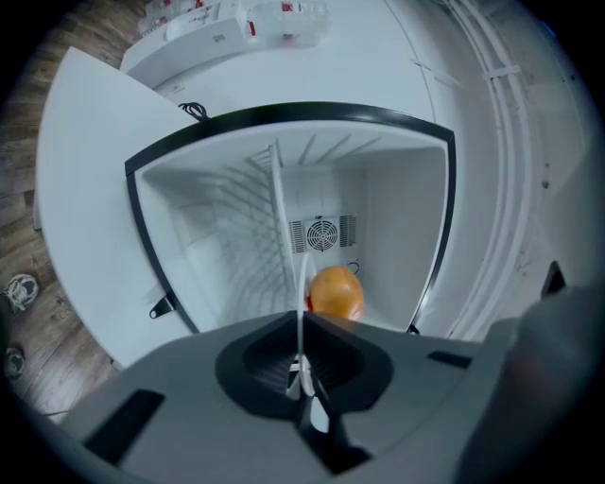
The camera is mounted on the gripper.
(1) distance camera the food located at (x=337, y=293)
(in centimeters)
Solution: 14.3cm
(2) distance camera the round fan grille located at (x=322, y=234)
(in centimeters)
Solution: 36.3cm
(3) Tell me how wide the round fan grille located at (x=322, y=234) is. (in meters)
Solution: 0.078m
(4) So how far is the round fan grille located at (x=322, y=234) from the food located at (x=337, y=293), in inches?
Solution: 9.1in
